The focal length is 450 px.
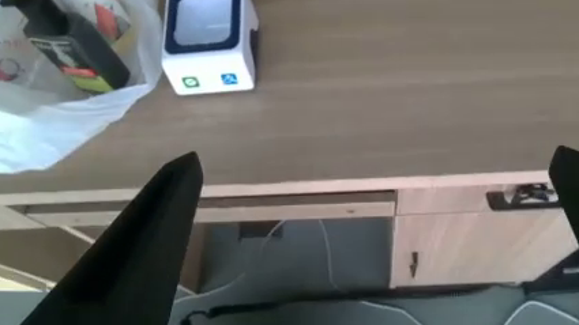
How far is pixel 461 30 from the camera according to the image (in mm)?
529

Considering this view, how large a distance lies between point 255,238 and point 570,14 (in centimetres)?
88.6

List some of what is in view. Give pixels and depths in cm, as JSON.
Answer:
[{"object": "bag", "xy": [15, 94], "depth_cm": 53.1}]

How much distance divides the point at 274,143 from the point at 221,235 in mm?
768

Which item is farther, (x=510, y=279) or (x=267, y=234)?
(x=267, y=234)

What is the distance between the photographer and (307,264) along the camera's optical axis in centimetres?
113.1

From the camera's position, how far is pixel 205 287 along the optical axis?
115.4cm

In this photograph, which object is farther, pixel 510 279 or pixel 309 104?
pixel 510 279

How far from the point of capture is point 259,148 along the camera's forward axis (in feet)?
1.617

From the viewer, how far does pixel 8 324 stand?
1237 millimetres

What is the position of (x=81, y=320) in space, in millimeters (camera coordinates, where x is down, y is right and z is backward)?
(26, -34, -75)

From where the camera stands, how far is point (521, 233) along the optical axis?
659 mm

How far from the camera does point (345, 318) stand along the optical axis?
1.102m

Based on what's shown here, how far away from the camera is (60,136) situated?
0.487 metres

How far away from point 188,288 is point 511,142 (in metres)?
0.911

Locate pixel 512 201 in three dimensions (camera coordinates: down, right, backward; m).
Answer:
(0.047, 0.269, -0.509)

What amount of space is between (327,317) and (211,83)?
2.550 ft
